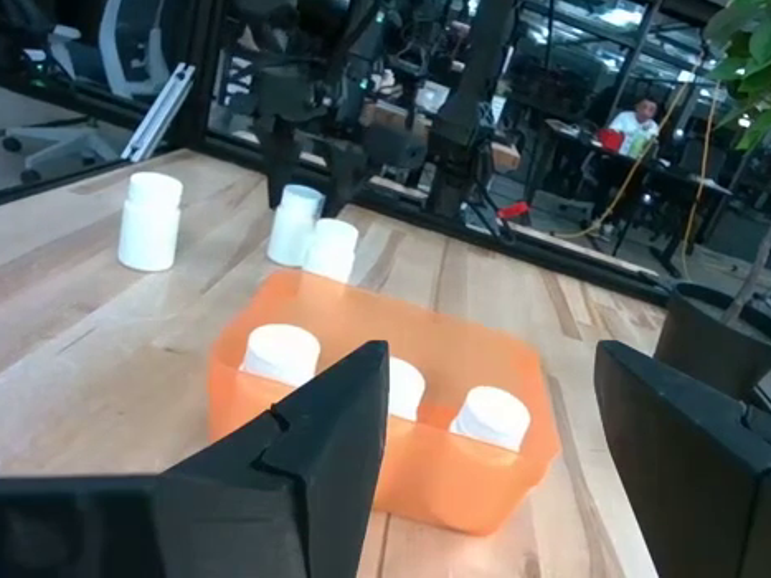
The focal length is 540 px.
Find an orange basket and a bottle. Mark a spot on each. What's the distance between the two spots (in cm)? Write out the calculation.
Orange basket: pixel (454, 481), depth ~ 27.8 cm
Bottle: pixel (154, 189), depth ~ 40.2 cm
Difference in the image plane ~ 28.4 cm
Depth difference = 40.2 - 27.8 = 12.4 cm
Distance = sqrt(difference in the image plane**2 + depth difference**2) = sqrt(28.4**2 + 12.4**2) = 31.0 cm
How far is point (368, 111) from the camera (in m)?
0.481
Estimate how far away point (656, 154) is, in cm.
422.6
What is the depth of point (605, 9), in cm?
411.9
